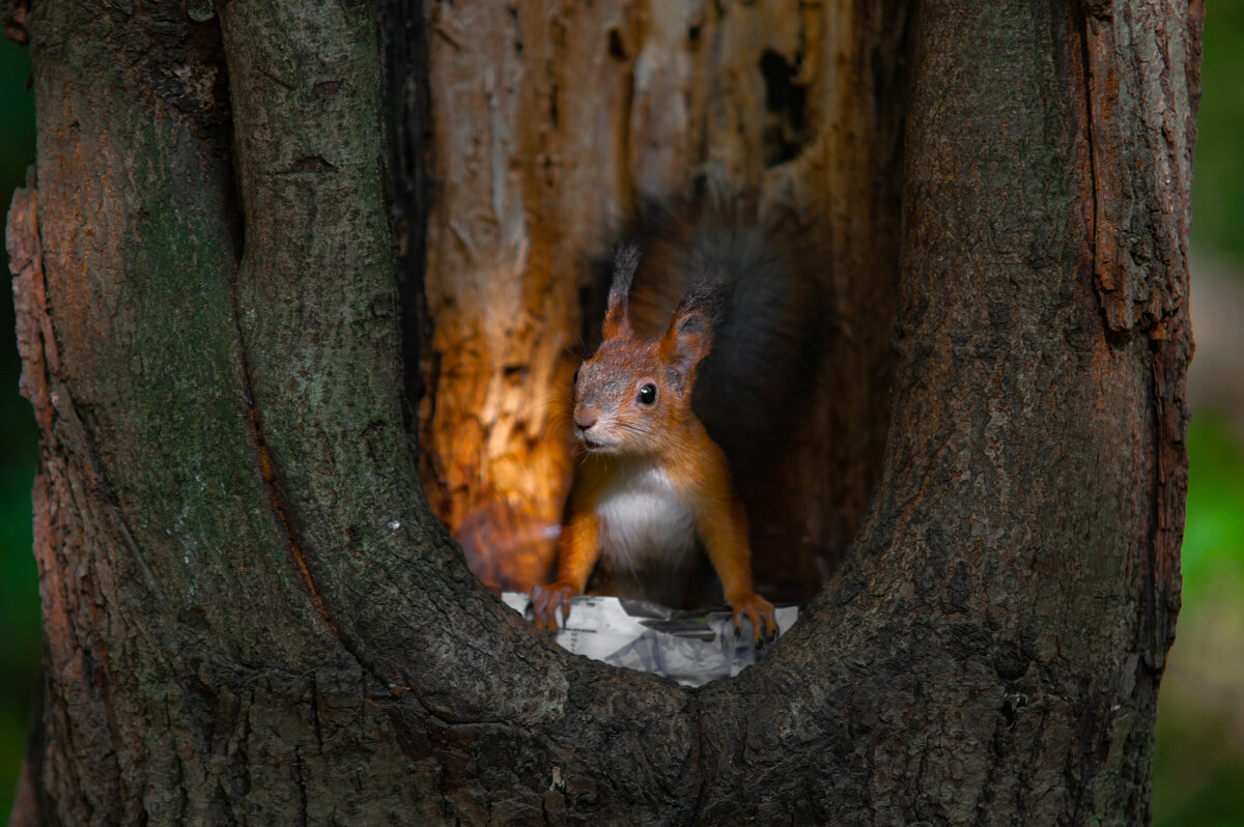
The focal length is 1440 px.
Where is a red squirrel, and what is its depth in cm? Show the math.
Location: (668, 408)
Edge pixels: (639, 595), (728, 214)
Span in pixels = √((728 − 639)² + (595 − 214)²) = 391 px
Physical span ≈ 19.0 cm
Depth = focal length × physical span / span in pixels = 1440 × 19.0 / 391 = 70.0 cm
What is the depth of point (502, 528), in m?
0.734
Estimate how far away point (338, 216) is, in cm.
53.1
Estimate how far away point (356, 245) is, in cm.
53.5
